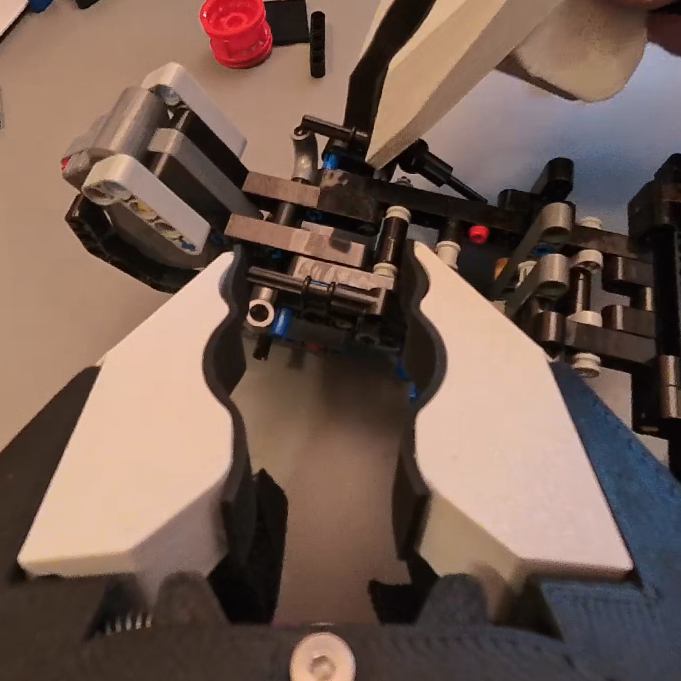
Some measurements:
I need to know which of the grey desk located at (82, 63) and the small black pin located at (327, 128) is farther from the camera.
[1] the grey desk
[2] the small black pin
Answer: [1] the grey desk
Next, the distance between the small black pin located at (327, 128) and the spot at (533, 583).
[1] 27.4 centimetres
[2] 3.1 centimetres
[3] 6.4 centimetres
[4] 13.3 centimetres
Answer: [4] 13.3 centimetres
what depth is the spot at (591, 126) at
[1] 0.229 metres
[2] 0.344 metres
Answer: [1] 0.229 metres
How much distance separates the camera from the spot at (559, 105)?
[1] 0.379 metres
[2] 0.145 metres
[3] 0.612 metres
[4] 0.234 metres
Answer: [4] 0.234 metres
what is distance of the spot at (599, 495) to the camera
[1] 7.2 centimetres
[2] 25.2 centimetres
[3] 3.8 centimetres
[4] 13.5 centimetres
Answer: [1] 7.2 centimetres
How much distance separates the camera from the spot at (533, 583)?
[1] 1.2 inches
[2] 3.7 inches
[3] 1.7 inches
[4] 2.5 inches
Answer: [4] 2.5 inches
